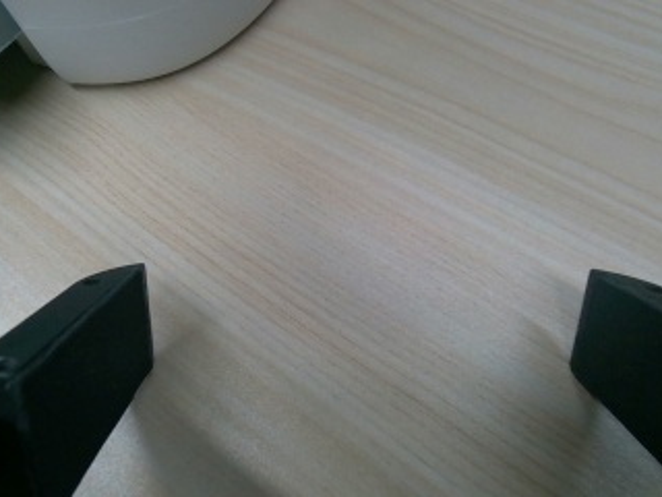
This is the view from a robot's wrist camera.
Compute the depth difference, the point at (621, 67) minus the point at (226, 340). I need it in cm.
about 4.4 cm
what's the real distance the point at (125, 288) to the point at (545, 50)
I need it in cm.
about 14.5 cm
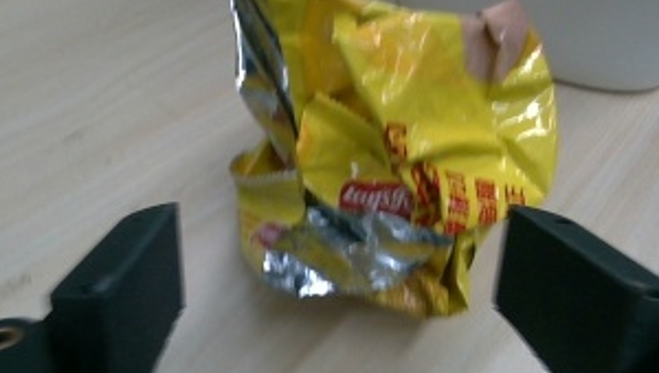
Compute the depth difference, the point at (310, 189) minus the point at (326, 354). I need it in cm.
about -2.6 cm
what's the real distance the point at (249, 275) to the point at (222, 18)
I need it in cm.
about 18.1 cm
